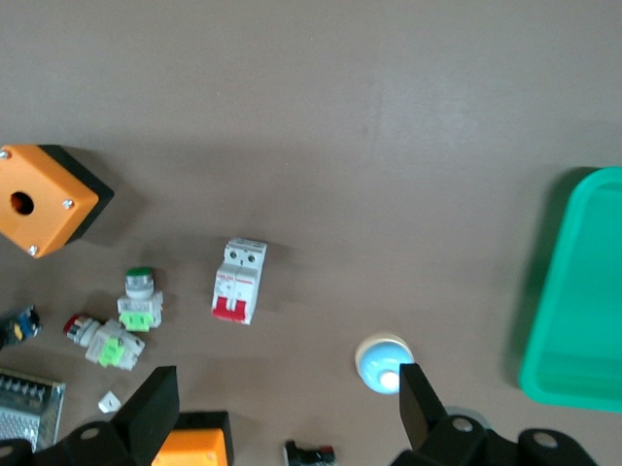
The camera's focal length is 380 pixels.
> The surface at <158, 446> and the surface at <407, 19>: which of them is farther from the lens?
surface at <407, 19>
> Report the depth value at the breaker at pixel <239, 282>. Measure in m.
0.348
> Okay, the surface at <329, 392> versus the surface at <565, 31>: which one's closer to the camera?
surface at <565, 31>
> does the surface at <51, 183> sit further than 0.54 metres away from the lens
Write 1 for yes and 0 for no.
0
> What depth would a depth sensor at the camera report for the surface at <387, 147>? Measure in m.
0.377
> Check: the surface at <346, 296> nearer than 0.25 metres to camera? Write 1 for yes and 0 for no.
0
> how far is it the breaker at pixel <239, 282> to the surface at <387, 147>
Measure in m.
0.197
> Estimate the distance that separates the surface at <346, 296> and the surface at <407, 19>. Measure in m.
0.283
